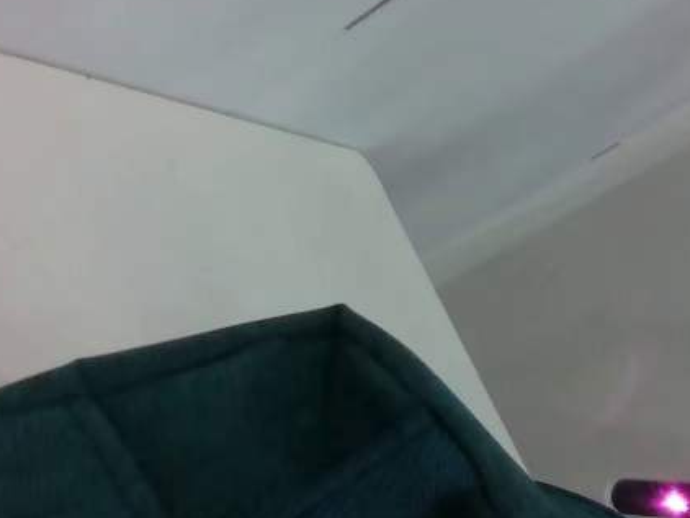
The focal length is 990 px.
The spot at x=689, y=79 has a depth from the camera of 1056 millimeters.
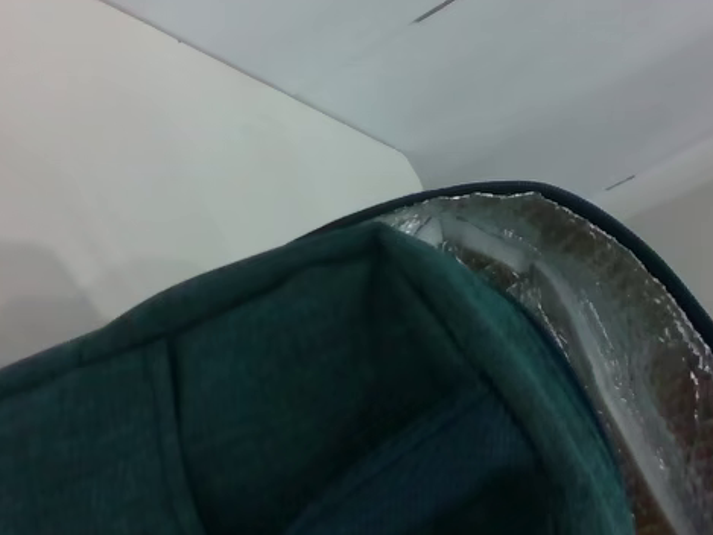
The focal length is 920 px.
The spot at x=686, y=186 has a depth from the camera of 1333 millimeters.
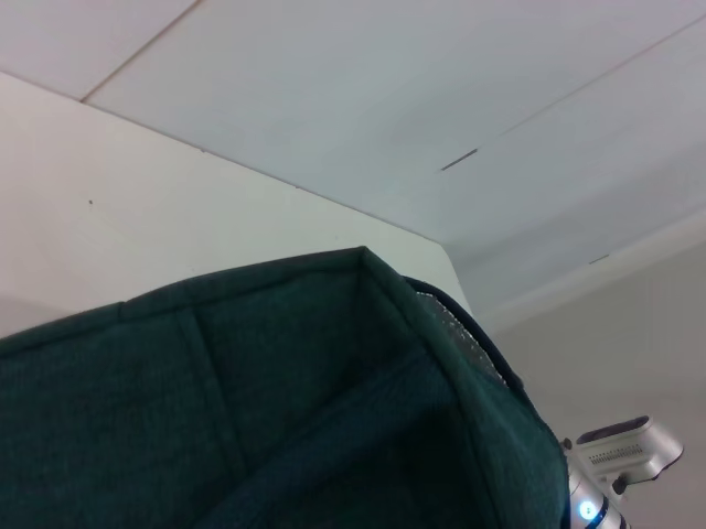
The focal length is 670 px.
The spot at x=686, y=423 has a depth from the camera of 1348 millimeters.
